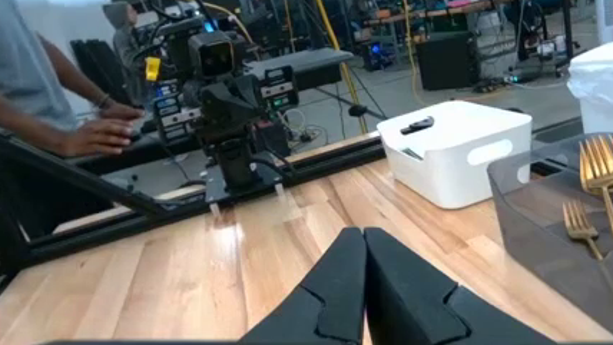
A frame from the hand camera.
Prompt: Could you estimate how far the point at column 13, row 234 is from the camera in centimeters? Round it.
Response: 71cm

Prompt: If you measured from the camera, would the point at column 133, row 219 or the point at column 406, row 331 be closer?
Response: The point at column 406, row 331

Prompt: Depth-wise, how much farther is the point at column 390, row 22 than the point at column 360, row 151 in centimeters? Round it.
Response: 424cm

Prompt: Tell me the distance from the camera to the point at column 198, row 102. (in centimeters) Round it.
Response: 58cm

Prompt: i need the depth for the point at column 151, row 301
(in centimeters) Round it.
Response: 53cm

